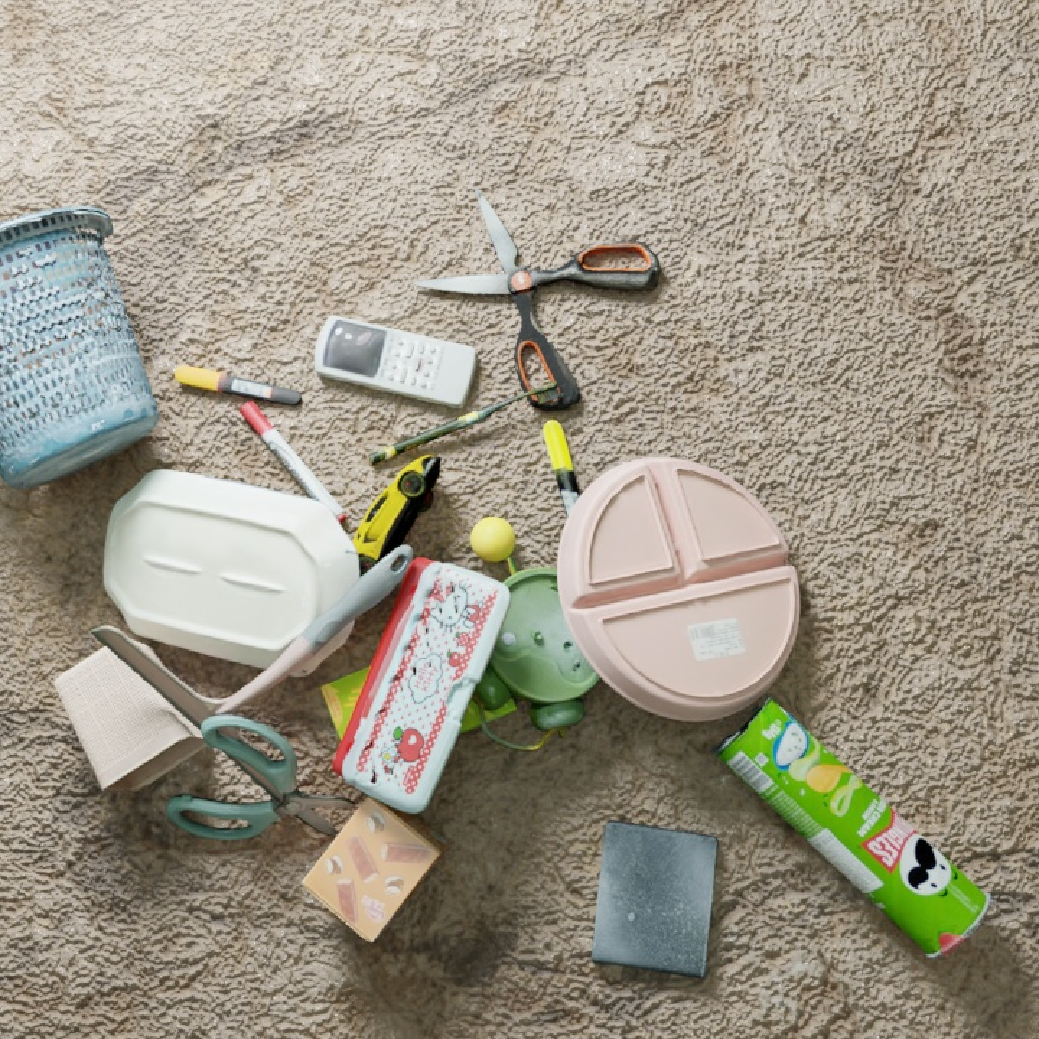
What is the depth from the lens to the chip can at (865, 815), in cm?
109.0
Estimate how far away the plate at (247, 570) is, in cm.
117.8
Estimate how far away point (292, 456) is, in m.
1.225
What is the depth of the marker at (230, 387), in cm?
125.4
